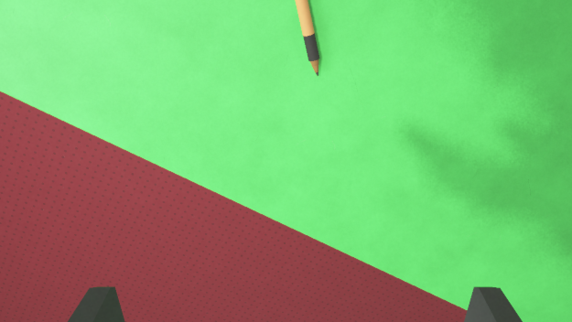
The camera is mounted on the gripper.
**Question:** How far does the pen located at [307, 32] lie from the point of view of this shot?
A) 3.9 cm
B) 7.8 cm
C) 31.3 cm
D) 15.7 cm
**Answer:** C

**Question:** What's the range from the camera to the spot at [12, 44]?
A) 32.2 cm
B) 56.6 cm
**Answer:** A

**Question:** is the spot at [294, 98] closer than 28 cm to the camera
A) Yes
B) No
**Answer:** B

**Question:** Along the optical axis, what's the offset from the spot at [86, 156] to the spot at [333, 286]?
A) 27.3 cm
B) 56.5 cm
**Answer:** A

